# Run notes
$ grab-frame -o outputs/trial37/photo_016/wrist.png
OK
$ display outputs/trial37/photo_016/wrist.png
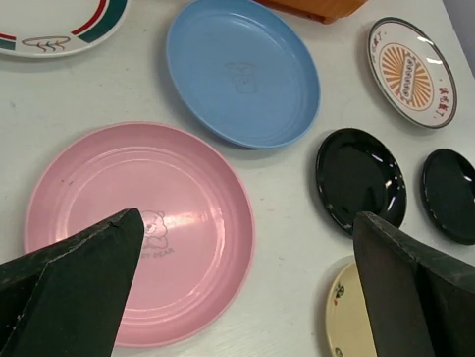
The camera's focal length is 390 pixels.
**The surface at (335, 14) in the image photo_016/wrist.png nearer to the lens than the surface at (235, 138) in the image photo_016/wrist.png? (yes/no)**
no

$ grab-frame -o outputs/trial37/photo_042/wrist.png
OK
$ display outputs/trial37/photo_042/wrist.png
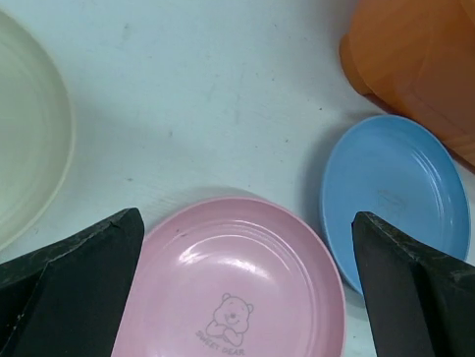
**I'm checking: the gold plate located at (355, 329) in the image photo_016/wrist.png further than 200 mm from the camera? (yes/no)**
yes

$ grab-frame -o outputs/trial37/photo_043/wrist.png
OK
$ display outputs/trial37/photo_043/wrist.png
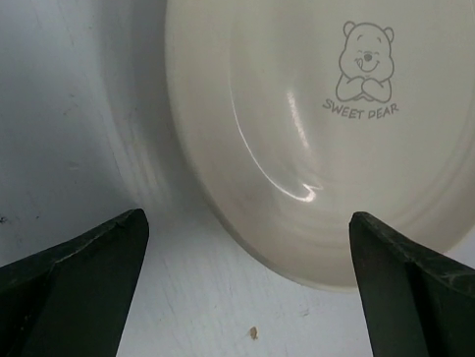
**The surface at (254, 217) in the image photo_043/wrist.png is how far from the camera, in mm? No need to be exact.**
The depth is 168 mm.

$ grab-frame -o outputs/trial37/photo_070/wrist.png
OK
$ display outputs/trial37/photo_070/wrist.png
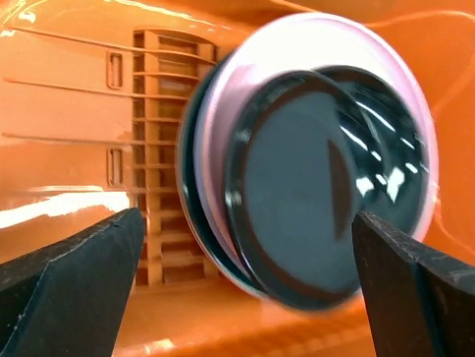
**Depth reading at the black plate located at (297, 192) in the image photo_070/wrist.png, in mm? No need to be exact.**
It's about 244 mm away.

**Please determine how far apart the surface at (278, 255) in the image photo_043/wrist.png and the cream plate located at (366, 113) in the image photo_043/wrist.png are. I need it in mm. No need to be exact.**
My estimate is 81 mm.

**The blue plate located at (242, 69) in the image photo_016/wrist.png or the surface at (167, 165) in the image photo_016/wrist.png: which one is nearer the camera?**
That's the surface at (167, 165) in the image photo_016/wrist.png.

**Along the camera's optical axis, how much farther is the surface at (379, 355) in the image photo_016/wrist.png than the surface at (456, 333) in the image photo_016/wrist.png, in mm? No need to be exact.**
The surface at (379, 355) in the image photo_016/wrist.png is 46 mm farther back.

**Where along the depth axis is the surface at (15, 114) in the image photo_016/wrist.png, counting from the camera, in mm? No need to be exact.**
It's 345 mm away.

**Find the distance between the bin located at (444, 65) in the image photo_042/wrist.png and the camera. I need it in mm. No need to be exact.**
Around 317 mm.

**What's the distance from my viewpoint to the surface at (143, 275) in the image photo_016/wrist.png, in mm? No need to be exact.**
It's about 348 mm away.

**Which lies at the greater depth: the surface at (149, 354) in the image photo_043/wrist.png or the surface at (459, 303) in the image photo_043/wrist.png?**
It would be the surface at (149, 354) in the image photo_043/wrist.png.

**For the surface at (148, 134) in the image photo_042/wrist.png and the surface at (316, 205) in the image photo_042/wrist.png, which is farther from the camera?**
Looks like the surface at (316, 205) in the image photo_042/wrist.png.

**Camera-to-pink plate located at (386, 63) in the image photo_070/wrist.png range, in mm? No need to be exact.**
I'd say 284 mm.

